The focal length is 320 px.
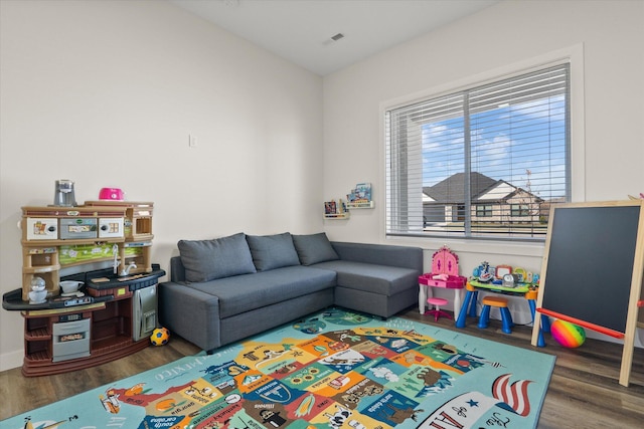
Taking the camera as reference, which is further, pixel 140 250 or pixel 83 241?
pixel 140 250

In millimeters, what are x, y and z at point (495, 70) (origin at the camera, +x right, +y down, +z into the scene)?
(1639, -1359, 2982)

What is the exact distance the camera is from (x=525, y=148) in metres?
2.87

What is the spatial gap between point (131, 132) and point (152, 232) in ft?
2.87

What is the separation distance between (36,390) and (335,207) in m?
3.30

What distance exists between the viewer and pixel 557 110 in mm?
2707

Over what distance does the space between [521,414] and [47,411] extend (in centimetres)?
243

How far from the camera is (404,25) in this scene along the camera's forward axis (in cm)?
330

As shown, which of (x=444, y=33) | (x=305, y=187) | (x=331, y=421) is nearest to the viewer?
(x=331, y=421)

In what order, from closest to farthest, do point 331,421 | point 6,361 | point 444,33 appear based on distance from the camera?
1. point 331,421
2. point 6,361
3. point 444,33

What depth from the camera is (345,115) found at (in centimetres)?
427

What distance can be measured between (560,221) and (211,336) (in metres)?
2.80

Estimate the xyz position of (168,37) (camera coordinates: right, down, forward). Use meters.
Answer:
(-1.42, -1.64, 2.92)

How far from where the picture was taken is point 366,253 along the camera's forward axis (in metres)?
3.79

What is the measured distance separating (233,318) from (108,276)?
1024 mm

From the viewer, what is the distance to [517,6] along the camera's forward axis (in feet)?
9.35

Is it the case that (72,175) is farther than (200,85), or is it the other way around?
(200,85)

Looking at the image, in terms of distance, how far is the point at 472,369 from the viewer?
2.04 m

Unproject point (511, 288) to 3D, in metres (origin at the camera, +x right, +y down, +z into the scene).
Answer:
(1.56, 0.61, 2.60)

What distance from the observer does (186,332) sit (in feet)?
7.94

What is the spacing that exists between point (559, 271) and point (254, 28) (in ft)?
11.8

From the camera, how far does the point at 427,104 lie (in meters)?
3.53
